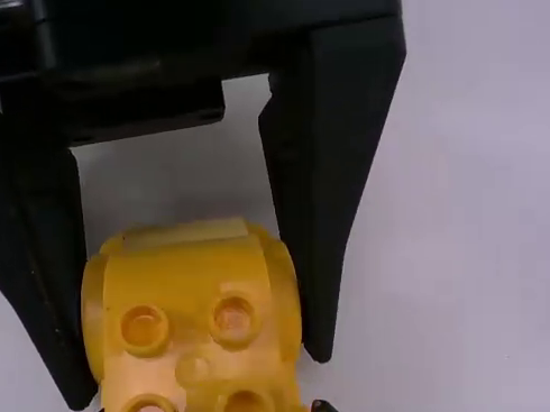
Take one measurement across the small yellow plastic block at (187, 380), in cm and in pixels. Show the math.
Actual size ≈ 3.7 cm
Endpoints: (101, 386), (294, 373)
Size in the image = √((294 - 101)² + (386 - 373)²) = 193 px
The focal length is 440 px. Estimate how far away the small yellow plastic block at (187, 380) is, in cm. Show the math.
Depth = focal length × actual size / size in the image = 440 × 3.7 / 193 = 8.4 cm
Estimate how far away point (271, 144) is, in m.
0.11
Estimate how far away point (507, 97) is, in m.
0.18
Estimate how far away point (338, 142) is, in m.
0.09
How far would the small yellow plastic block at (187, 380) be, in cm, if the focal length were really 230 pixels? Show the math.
Depth = focal length × actual size / size in the image = 230 × 3.7 / 193 = 4.4 cm
